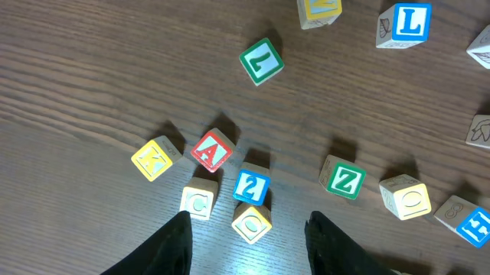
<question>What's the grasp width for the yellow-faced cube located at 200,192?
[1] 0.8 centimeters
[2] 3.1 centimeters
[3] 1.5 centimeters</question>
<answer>2</answer>
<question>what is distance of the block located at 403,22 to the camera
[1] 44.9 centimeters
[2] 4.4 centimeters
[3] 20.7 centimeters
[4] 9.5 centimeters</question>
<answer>3</answer>
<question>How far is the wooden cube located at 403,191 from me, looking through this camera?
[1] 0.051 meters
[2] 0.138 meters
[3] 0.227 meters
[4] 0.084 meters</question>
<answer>3</answer>
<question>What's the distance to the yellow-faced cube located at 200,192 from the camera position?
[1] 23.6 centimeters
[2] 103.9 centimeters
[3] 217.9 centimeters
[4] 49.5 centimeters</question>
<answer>1</answer>
